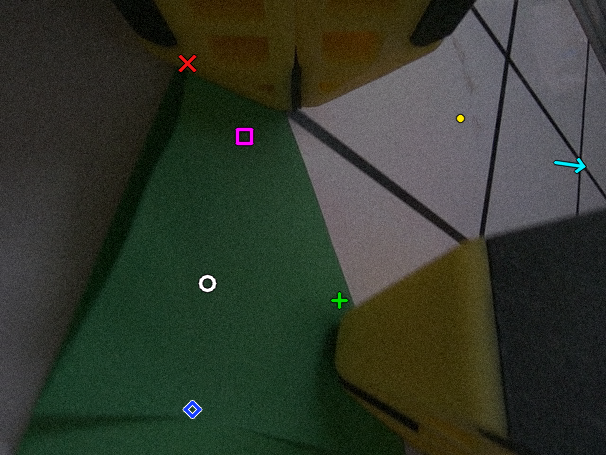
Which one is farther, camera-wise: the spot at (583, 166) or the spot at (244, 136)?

spot at (583, 166)

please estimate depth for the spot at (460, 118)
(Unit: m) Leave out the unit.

0.147

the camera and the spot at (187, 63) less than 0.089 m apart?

Yes

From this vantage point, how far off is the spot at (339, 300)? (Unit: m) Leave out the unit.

0.101

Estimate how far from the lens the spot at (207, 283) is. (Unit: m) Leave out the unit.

0.079

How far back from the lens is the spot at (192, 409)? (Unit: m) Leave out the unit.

0.075

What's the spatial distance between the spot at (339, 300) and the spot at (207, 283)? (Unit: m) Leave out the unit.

0.038

